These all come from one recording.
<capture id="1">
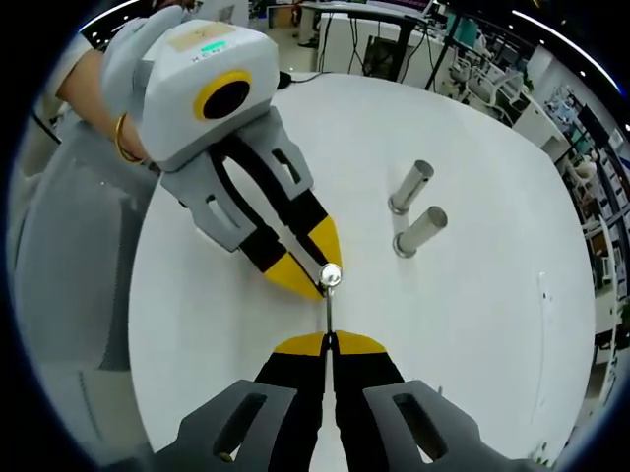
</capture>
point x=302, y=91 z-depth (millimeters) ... 295
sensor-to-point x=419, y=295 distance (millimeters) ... 180
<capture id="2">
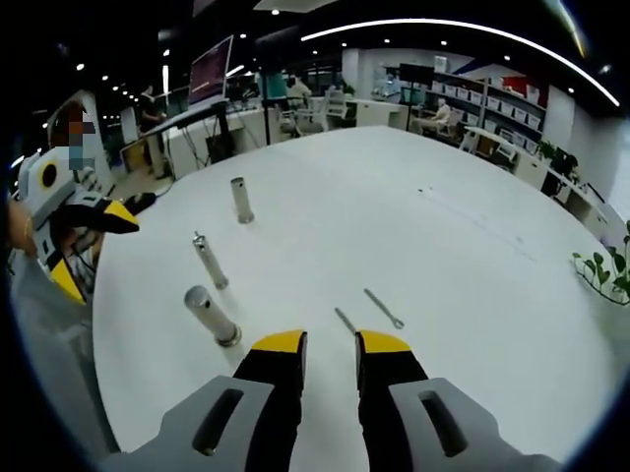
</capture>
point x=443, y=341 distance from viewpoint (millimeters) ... 151
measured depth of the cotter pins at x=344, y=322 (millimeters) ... 173
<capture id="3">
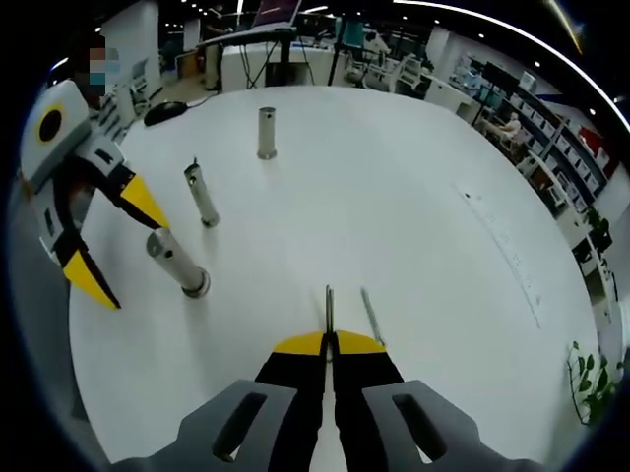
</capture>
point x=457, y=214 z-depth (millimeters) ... 246
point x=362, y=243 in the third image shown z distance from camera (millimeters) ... 192
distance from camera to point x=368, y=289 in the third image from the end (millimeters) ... 179
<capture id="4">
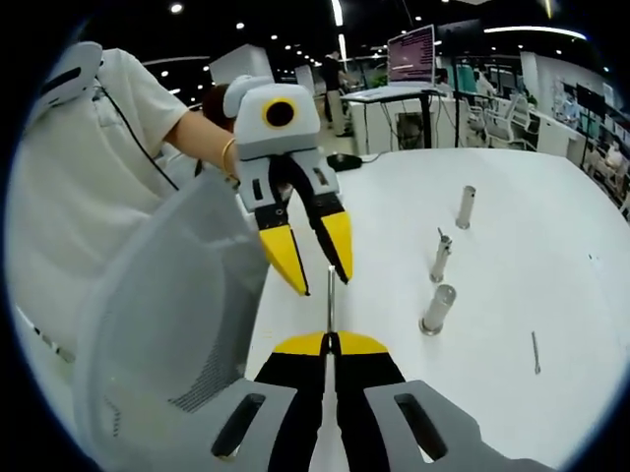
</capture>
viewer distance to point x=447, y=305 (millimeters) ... 137
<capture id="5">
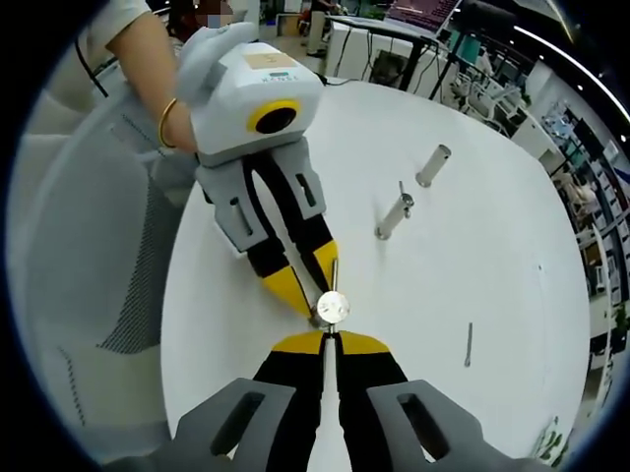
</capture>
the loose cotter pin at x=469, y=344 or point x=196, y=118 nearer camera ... point x=196, y=118
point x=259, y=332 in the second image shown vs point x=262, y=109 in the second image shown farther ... point x=262, y=109 in the second image shown
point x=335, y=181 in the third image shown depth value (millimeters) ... 235
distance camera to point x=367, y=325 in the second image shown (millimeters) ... 170
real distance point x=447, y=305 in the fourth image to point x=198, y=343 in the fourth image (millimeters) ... 277
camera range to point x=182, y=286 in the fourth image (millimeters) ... 217
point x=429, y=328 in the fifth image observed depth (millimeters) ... 179
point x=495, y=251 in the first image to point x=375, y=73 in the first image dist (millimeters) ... 2196
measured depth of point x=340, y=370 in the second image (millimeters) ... 140
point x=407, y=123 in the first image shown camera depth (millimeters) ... 281
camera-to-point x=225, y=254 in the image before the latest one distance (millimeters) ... 290
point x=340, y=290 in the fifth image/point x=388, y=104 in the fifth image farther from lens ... point x=388, y=104 in the fifth image
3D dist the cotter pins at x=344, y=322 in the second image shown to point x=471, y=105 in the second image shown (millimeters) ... 5254
